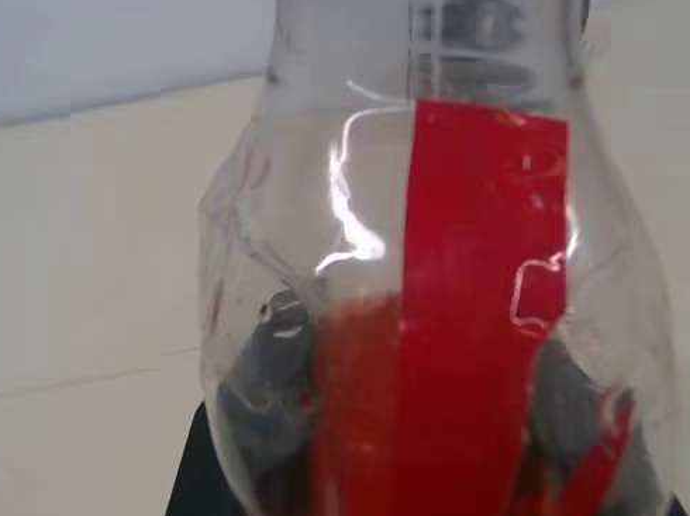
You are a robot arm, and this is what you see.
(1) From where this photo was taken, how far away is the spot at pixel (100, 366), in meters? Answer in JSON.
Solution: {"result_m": 0.221}
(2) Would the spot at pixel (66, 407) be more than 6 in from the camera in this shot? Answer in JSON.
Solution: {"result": true}
